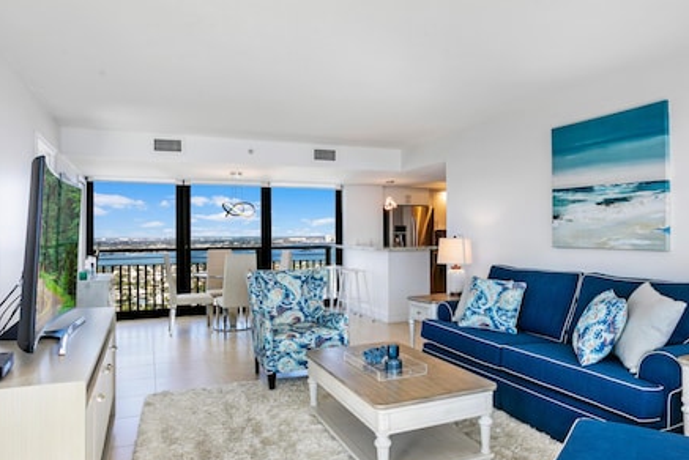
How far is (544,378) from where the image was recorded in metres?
2.87

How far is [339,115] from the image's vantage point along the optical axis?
4795mm

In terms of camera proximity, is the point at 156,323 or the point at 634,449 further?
the point at 156,323

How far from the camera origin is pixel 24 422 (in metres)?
1.64

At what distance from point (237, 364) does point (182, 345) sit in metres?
1.18

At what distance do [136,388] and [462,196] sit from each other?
3.63 meters

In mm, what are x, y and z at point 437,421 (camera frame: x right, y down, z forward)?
(477, 973, 2424)

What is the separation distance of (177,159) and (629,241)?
4710mm

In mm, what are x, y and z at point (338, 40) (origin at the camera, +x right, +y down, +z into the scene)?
(-30, -1151, 2955)

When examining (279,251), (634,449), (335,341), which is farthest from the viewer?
(279,251)

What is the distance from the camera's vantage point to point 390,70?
11.4 feet

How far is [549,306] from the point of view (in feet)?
11.8

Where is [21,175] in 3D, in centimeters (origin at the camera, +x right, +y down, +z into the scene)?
(-235, -40, 370)

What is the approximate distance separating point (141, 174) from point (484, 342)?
5407 mm

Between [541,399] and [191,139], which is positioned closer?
[541,399]

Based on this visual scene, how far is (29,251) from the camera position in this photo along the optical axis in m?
1.98

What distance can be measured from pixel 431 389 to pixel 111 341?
2078 mm

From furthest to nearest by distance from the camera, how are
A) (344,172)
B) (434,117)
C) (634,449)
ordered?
1. (344,172)
2. (434,117)
3. (634,449)

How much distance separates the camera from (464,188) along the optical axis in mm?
5248

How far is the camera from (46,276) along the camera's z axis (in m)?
2.24

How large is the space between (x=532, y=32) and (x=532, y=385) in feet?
7.06

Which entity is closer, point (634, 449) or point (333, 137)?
point (634, 449)

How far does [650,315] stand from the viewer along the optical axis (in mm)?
2674
